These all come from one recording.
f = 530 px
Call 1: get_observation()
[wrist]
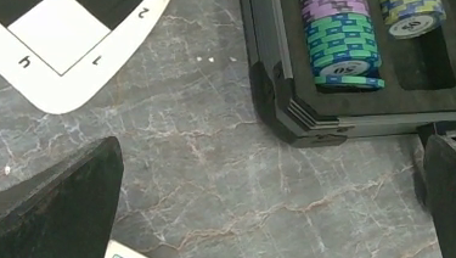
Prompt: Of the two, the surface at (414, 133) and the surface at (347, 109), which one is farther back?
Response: surface at (414, 133)

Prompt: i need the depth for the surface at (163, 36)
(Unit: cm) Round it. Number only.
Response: 31

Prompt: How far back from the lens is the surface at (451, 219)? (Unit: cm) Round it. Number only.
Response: 12

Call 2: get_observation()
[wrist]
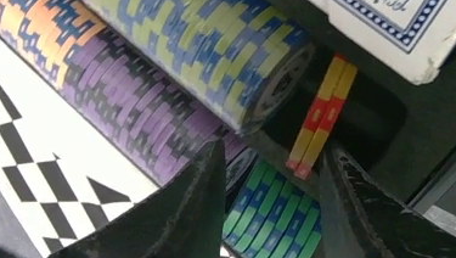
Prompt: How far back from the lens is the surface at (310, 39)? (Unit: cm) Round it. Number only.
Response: 13

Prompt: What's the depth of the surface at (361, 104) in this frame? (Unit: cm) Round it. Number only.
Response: 14

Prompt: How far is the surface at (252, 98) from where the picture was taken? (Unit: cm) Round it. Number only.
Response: 14

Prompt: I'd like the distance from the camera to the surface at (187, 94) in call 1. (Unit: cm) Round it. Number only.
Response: 30

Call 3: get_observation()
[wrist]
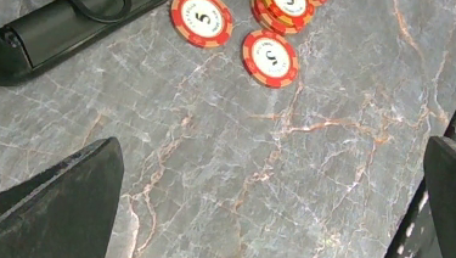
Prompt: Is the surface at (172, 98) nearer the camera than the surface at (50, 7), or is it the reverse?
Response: surface at (50, 7)

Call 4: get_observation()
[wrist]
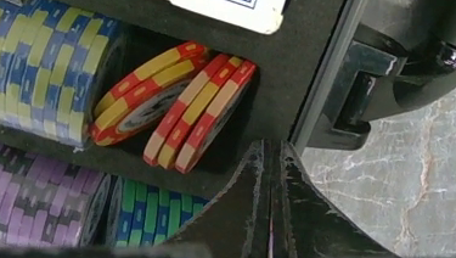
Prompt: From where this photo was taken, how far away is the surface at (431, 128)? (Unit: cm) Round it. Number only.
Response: 20

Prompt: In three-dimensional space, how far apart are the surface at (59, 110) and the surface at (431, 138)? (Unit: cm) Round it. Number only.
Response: 14

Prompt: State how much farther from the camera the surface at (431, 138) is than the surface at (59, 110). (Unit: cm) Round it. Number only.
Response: 7

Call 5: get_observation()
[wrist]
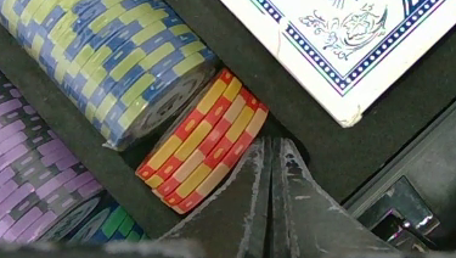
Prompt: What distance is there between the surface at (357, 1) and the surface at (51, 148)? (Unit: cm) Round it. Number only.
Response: 10

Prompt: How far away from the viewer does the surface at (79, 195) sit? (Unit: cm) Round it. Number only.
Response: 16

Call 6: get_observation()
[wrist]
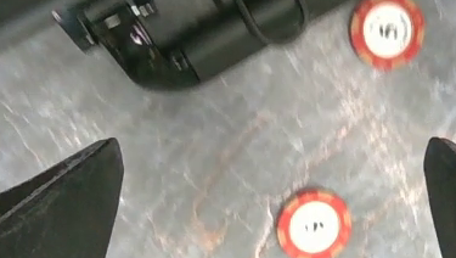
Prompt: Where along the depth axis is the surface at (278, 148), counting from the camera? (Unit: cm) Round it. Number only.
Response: 27

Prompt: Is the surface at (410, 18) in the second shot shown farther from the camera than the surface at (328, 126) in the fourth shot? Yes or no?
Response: no

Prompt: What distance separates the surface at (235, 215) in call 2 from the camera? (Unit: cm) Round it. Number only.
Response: 17

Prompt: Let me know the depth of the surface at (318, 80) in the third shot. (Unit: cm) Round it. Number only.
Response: 34

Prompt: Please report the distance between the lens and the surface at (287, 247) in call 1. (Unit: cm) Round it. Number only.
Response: 29

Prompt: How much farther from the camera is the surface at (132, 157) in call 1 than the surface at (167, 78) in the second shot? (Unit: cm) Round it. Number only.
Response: 10

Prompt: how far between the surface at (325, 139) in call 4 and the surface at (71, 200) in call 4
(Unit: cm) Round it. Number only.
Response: 8

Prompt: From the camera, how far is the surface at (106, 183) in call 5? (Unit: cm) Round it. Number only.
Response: 16

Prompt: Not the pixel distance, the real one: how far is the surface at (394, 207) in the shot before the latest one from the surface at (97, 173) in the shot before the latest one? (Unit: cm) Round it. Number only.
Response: 9

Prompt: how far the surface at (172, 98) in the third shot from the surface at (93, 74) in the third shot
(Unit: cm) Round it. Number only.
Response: 4

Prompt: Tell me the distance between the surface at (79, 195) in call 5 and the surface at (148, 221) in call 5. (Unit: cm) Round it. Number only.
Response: 2

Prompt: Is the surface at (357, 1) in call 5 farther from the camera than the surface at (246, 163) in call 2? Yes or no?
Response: no

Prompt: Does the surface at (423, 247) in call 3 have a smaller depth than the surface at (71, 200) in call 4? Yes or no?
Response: no

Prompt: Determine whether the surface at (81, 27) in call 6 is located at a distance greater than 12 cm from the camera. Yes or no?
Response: yes

